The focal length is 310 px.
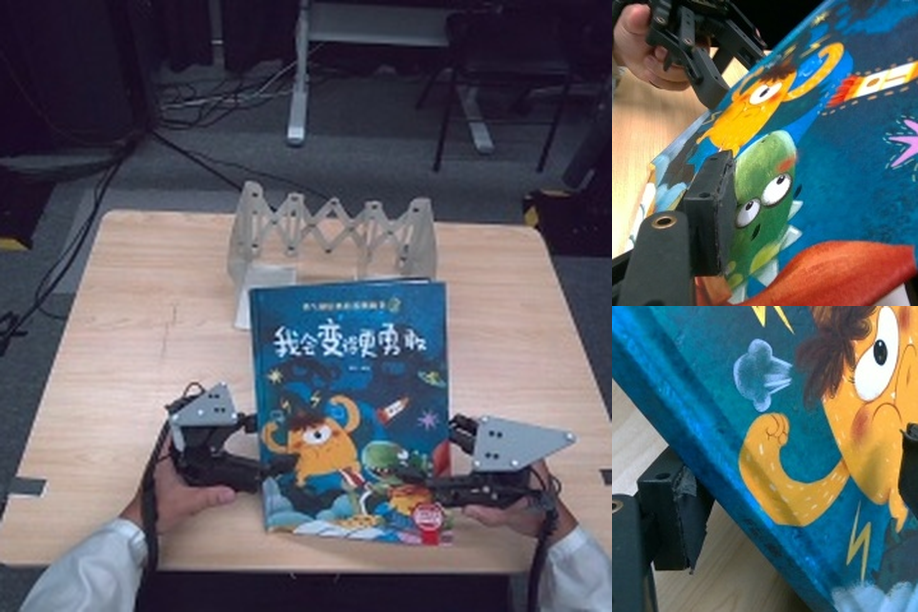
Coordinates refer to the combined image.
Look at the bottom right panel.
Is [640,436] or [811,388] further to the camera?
[640,436]

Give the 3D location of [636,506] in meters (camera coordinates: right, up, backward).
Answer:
(-0.029, -0.011, -0.074)

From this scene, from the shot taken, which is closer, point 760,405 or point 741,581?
point 760,405

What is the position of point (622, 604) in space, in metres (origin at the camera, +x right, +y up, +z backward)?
(-0.021, -0.022, -0.049)

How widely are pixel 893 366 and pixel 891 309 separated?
19mm

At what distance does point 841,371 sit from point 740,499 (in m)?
0.047

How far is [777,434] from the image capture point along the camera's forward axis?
7.8cm

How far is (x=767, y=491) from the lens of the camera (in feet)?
0.255

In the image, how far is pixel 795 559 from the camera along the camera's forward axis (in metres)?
0.084

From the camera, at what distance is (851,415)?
0.091 m

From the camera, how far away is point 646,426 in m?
0.210

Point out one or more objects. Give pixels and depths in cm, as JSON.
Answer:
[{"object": "book", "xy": [830, 389], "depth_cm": 8.6}]

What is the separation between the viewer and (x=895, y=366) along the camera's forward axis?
0.104 metres

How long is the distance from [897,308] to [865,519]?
7.3cm

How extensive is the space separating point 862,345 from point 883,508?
0.053 meters

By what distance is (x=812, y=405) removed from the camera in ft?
0.273

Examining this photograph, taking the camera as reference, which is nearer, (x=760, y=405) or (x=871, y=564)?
(x=760, y=405)

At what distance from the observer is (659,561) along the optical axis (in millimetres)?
83
